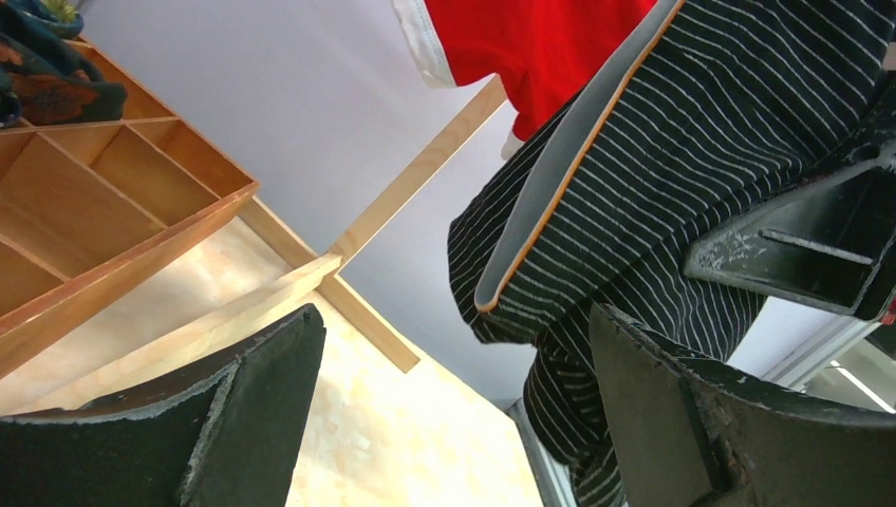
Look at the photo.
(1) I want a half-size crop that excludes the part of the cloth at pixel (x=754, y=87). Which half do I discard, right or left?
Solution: right
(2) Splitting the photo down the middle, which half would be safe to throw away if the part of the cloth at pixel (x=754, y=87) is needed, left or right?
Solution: left
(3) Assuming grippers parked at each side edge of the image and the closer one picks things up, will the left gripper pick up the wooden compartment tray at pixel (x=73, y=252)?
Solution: yes
